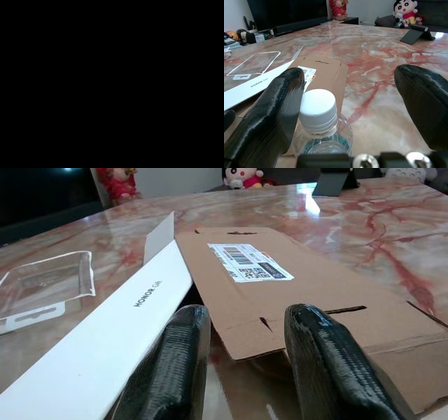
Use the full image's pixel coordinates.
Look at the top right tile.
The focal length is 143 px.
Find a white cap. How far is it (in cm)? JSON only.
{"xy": [318, 107], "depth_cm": 9.2}
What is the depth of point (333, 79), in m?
0.330
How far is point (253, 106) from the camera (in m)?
0.061
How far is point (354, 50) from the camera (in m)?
0.525
